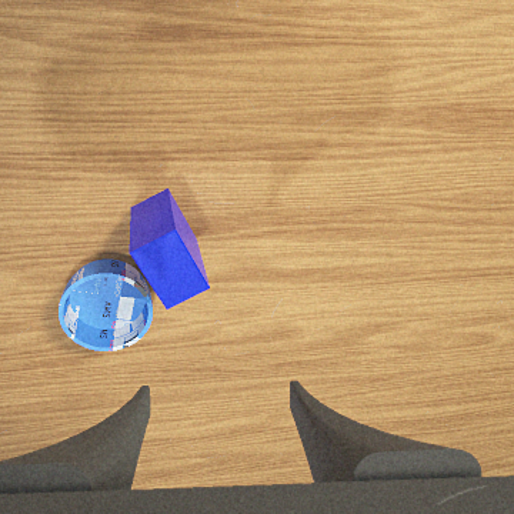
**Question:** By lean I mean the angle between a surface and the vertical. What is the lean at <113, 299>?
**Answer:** 90 degrees

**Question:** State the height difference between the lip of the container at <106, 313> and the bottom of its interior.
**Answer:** 0.7 in

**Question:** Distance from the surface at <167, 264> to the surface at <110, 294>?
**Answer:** 3.3 in

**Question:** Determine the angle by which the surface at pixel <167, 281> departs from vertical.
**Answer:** 90 degrees

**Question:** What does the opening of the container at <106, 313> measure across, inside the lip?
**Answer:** 2.0 in

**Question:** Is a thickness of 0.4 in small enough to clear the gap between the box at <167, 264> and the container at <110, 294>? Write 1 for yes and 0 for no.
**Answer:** 1

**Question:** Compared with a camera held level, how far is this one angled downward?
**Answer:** 61 degrees

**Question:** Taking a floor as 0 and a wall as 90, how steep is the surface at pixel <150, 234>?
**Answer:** 89 degrees

